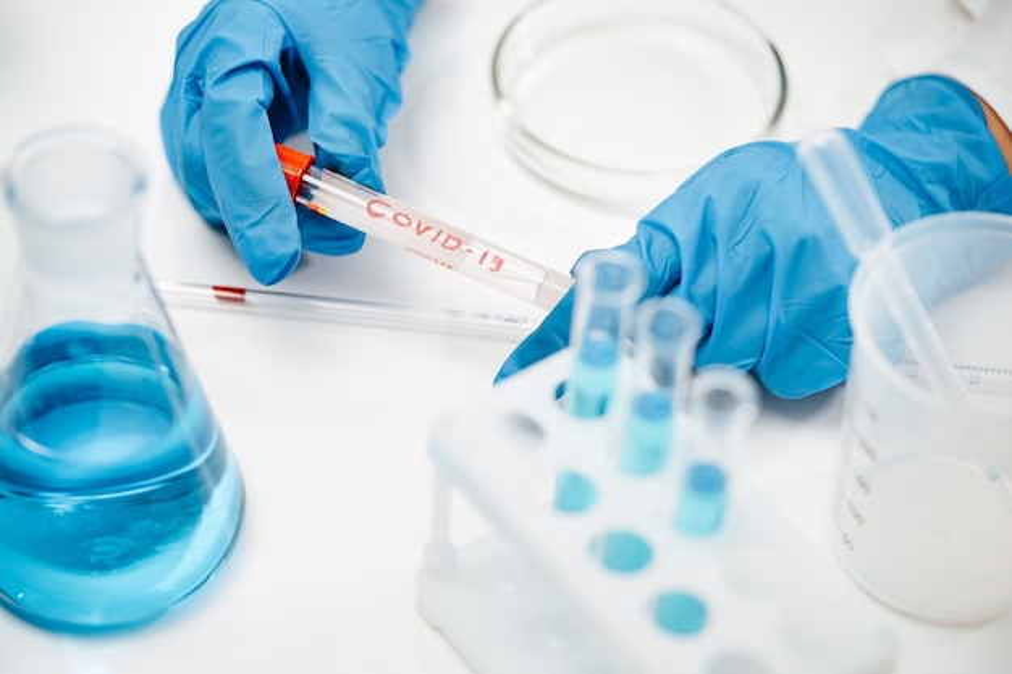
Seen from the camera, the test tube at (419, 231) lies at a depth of 757 millimetres.
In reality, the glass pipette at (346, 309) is 8 millimetres wide.
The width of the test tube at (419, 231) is 14 millimetres.
